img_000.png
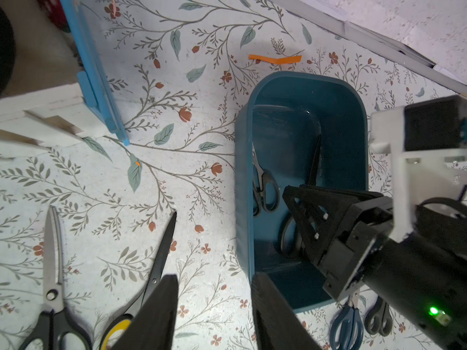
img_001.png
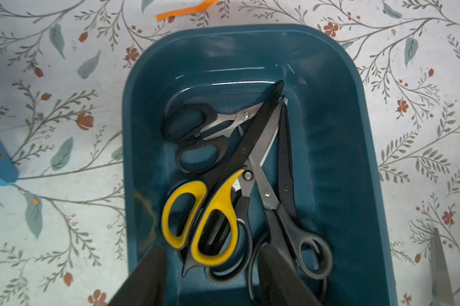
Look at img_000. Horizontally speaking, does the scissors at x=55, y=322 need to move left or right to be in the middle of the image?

Right.

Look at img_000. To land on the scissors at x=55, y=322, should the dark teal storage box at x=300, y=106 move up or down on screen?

Down.

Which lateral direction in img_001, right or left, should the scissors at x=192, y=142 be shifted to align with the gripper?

Right.

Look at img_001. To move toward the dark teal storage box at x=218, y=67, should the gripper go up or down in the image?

Up.

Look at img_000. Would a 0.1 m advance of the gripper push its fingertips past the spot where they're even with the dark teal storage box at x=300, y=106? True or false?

False.

